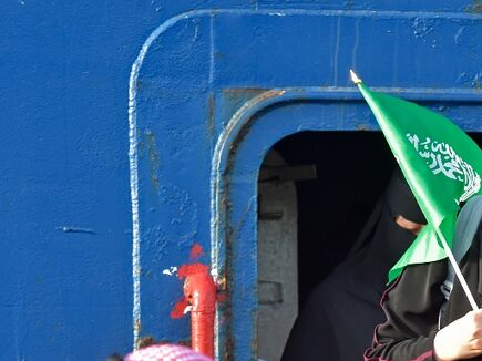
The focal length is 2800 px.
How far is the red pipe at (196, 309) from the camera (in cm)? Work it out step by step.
Edge pixels: (196, 262), (204, 355)
Real span ≈ 29.4 cm
Span in the image = √((204 - 196)² + (355 - 262)²) = 93 px
Distance = focal length · real span / span in the image = 2800 · 29.4 / 93 = 885.2 cm
